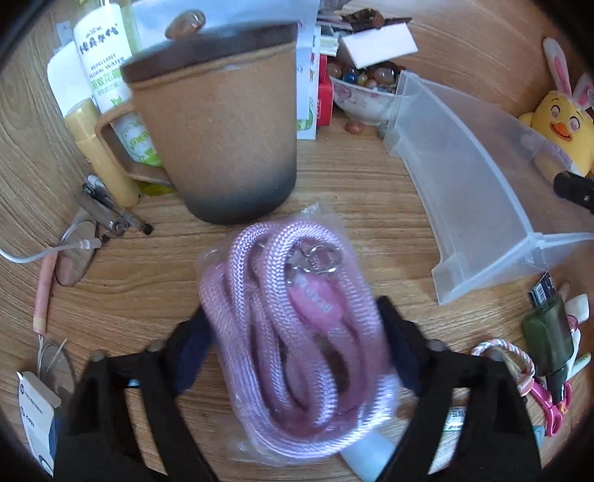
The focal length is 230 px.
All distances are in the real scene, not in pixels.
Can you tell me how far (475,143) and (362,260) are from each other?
96 millimetres

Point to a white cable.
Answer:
(41, 254)

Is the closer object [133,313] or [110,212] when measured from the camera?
[133,313]

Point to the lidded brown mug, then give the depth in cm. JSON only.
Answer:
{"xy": [223, 137], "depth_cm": 9.1}

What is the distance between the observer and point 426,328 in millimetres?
112

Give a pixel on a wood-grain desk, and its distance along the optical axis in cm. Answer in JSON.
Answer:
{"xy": [353, 178], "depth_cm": 17.3}

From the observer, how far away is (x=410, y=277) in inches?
5.07

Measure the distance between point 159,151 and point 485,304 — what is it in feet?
0.745

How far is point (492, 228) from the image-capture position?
0.250 ft

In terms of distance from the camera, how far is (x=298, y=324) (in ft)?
0.302

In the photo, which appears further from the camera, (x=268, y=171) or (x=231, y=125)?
(x=268, y=171)

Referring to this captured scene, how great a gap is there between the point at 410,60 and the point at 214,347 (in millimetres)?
359

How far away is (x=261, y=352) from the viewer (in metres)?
0.090

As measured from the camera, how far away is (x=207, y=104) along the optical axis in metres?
0.073

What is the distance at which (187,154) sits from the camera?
3.69 inches

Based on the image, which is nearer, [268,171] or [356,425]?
[356,425]

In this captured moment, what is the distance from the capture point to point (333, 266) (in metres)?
0.103

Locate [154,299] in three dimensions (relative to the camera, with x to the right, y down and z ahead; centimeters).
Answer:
(-8.9, 3.8, 12.0)

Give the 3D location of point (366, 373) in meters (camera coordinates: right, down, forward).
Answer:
(0.030, 0.058, 0.083)
